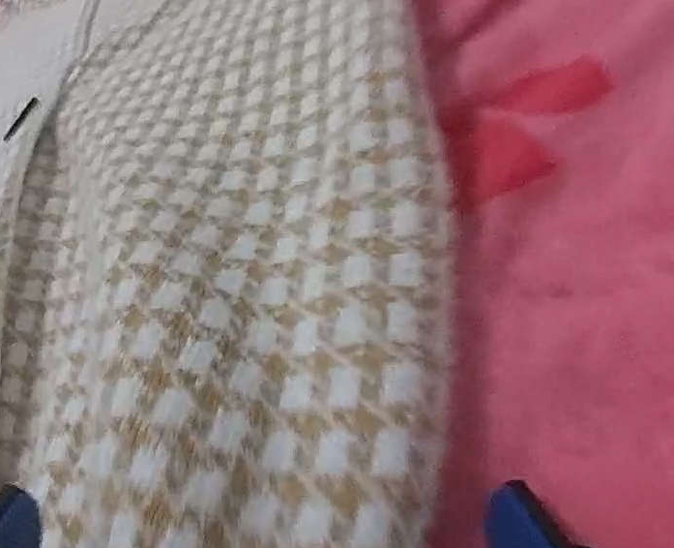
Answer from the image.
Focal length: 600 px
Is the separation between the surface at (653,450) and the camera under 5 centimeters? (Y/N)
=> N.
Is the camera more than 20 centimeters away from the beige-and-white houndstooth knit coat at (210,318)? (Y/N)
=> N.
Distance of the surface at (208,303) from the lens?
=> ~13.0 centimeters.
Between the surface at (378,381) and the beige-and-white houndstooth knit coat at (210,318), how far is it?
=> ~4.0 centimeters.
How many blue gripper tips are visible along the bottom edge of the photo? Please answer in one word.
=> Two
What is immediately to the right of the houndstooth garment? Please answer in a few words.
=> A pink fabric with red shapes
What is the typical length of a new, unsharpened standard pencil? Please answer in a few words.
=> About 19 centimetres
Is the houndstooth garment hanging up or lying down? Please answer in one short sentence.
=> The garment is lying down.
